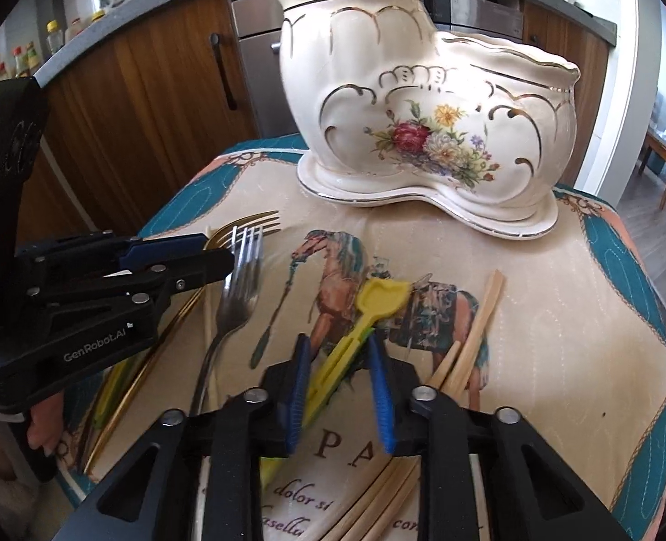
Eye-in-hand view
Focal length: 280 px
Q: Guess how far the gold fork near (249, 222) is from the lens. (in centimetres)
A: about 16.7 centimetres
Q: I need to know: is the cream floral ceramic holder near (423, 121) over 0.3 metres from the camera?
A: nope
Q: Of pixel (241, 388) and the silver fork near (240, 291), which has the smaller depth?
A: pixel (241, 388)
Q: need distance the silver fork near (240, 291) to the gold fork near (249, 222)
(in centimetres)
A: about 4.3 centimetres
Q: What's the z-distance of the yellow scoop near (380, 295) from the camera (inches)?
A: about 5.6 inches
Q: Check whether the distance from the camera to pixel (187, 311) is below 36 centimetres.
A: yep
